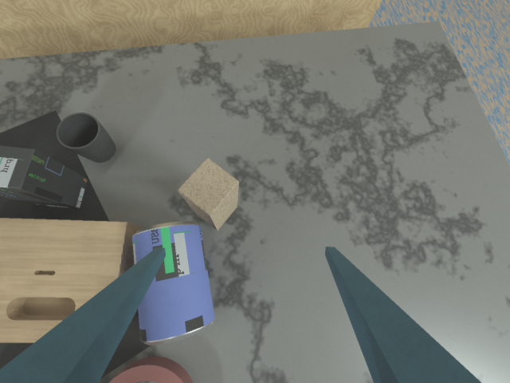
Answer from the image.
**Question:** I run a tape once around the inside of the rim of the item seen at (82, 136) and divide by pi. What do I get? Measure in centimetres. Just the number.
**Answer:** 4

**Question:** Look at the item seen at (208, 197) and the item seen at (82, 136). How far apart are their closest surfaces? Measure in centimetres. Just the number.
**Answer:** 14

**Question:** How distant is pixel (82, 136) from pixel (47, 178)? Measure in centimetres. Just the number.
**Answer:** 9

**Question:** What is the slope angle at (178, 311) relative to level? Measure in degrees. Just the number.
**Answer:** 14

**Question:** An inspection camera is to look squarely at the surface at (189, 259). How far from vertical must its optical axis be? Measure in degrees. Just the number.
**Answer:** 40

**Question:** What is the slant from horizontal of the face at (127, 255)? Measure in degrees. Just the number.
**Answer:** 90

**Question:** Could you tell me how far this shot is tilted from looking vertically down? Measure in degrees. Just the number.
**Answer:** 16

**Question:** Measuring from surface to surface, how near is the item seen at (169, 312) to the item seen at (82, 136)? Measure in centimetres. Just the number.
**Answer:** 12

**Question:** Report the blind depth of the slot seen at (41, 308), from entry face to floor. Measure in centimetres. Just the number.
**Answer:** 2

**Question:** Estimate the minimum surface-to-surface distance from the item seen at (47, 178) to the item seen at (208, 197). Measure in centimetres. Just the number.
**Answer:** 15

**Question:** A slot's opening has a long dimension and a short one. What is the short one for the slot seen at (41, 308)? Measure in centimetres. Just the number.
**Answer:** 2

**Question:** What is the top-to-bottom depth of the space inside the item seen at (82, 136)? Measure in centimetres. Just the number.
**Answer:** 5

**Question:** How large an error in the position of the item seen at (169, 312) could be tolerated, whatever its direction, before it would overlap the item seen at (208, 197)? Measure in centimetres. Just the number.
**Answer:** 1

